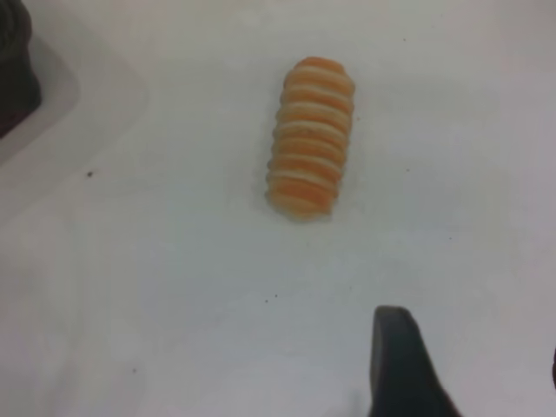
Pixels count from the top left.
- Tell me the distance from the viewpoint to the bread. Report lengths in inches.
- 16.6 in
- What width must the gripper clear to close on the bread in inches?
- 2.5 in
